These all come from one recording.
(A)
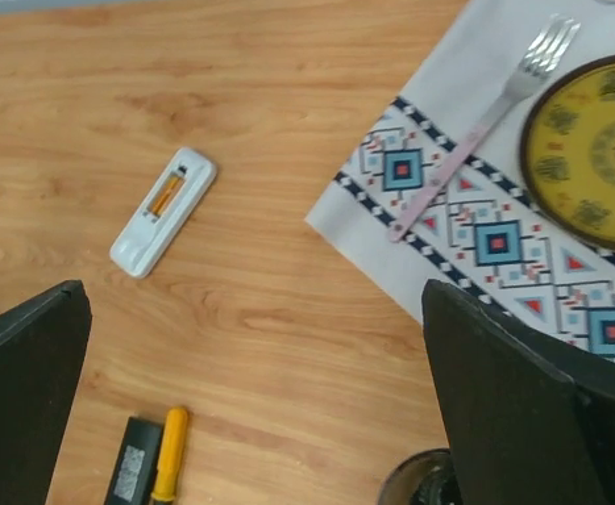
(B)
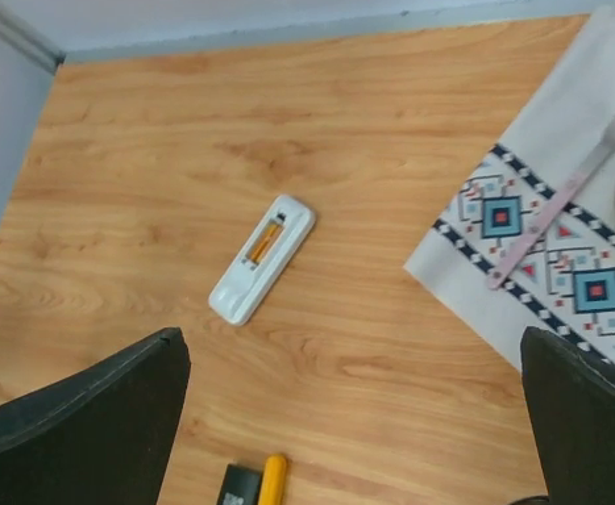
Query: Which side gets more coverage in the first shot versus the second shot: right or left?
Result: right
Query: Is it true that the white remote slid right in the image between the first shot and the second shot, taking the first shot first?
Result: yes
